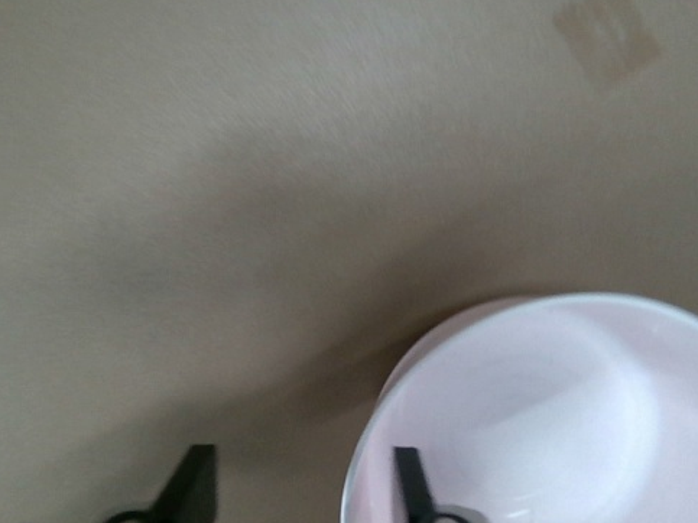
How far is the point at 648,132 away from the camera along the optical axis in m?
0.174

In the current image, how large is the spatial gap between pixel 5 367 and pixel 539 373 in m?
0.173

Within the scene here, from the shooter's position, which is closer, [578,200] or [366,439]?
[366,439]

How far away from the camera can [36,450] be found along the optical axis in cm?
18.5

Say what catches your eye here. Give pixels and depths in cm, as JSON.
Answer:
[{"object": "bowl", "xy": [580, 447], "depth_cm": 18.5}]

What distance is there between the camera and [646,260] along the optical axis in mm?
181

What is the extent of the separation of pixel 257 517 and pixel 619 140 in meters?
0.172

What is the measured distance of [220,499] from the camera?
191mm

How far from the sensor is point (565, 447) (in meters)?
0.185

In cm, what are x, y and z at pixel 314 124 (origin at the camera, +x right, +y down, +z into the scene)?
(-1.1, -4.1, 16.9)

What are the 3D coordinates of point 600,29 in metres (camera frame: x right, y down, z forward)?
(0.075, -0.069, 0.167)

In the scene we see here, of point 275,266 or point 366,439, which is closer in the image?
point 366,439

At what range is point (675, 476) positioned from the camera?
0.573ft

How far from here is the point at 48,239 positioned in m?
0.172

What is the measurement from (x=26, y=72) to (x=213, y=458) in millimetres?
126

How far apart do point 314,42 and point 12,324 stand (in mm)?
130

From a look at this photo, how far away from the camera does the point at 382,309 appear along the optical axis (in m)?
0.182
